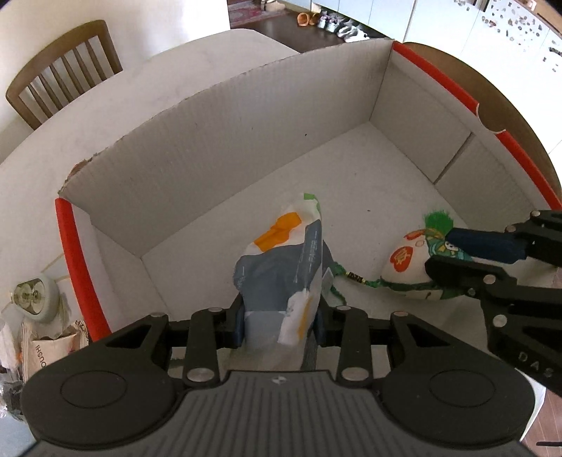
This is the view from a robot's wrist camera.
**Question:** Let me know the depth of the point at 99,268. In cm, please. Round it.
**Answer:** 12 cm.

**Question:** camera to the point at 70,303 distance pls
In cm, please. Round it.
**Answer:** 19 cm.

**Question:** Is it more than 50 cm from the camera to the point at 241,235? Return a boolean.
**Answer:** False

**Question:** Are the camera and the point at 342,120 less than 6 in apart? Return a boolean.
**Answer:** False

